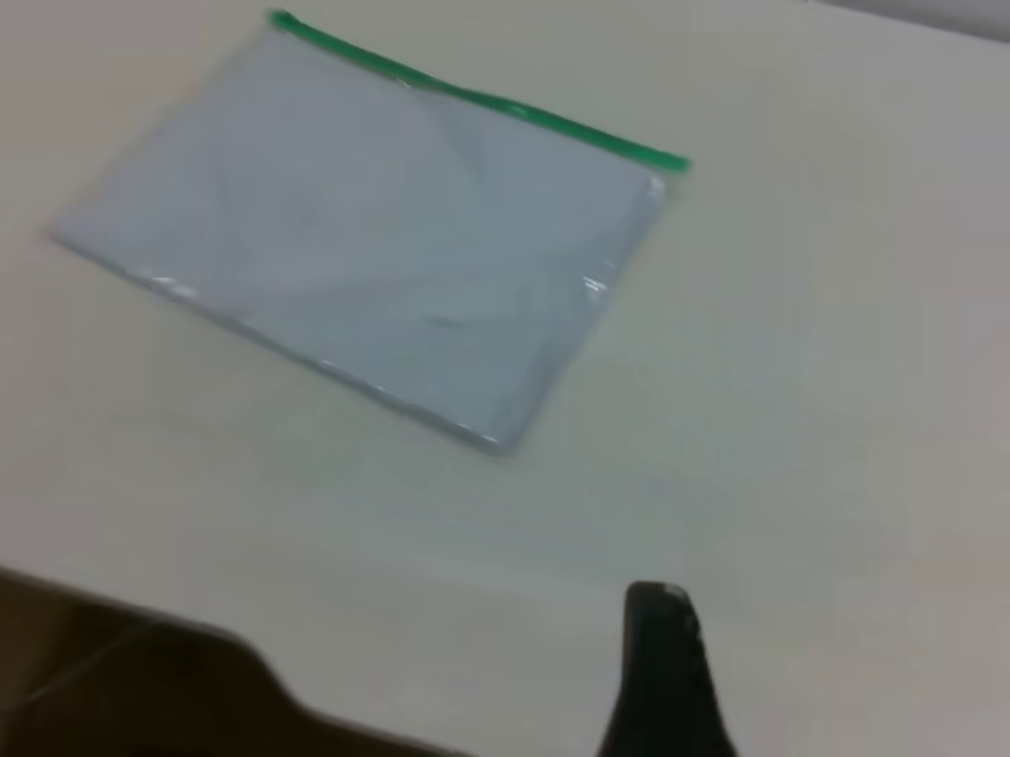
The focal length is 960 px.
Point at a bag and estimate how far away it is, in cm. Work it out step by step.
Pixel: (381, 237)
Edge pixels: (177, 111), (600, 312)
Apparent size = sqrt((600 - 177)**2 + (312 - 111)**2) = 468 px
Physical size ~ 30.9 cm
Distance = focal length * physical size / apparent size = 960 * 30.9 / 468 = 63.4 cm
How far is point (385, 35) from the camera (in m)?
0.679
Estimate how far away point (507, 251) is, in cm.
58.3
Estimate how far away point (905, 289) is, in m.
0.580
